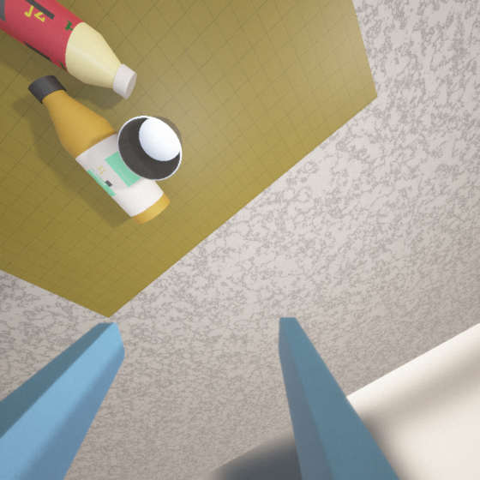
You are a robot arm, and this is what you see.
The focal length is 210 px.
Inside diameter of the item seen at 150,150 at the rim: 5.8 cm
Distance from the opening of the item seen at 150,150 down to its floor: 9.8 cm
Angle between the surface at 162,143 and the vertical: 90 deg
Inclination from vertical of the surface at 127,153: 1 deg
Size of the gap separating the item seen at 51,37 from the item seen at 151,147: 2.5 cm
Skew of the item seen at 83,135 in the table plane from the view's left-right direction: 62 deg
